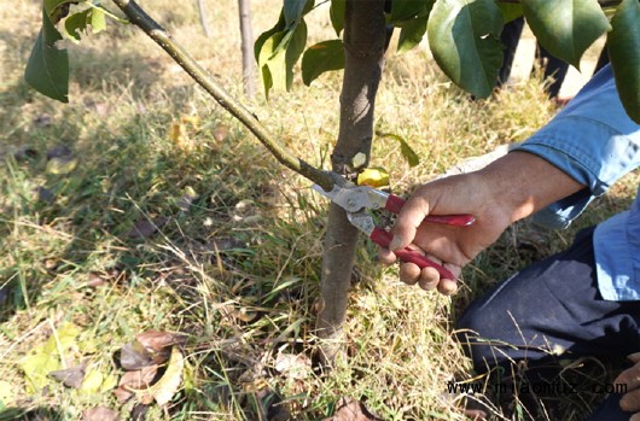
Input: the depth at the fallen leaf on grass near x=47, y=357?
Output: 1.044 m
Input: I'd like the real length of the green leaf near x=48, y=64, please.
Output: 0.084 m
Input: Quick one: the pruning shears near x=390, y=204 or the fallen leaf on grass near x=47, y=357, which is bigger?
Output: the pruning shears
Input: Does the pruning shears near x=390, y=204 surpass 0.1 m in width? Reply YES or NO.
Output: NO
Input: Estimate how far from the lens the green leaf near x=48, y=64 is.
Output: 0.653 m
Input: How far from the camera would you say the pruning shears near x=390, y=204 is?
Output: 0.845 m
